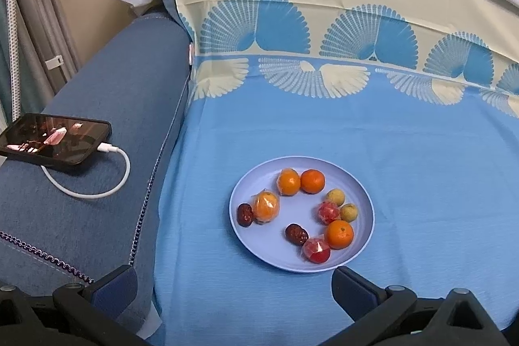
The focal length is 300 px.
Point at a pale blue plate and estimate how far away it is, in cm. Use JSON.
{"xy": [265, 244], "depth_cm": 38.5}
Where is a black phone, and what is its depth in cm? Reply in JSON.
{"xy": [52, 141], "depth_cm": 29.3}
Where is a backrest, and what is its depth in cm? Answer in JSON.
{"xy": [366, 19], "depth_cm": 59.0}
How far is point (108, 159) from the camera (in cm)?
31.3
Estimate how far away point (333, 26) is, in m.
0.612
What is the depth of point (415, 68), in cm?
64.8
